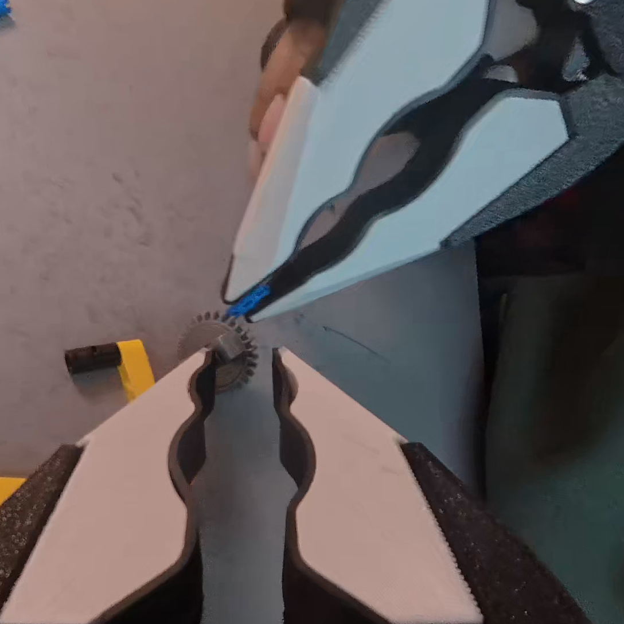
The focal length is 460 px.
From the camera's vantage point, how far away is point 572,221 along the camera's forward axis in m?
0.29

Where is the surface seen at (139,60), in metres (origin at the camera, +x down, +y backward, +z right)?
(-0.106, -0.219, -0.078)

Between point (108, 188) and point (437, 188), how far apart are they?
11.7 cm

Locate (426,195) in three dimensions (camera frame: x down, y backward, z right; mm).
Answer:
(-30, -145, 31)

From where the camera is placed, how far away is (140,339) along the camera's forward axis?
0.513ft

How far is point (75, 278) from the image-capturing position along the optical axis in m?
0.15

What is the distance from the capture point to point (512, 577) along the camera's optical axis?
0.07 metres

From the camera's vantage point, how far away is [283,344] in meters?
0.19

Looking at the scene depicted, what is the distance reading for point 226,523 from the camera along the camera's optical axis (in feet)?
0.47

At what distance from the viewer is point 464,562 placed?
69mm

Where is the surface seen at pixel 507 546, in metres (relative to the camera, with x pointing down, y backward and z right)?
(0.038, -0.073, 0.031)

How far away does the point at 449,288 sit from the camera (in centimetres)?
28.1

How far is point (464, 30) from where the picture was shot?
12.7 centimetres

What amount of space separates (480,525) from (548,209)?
0.27 meters
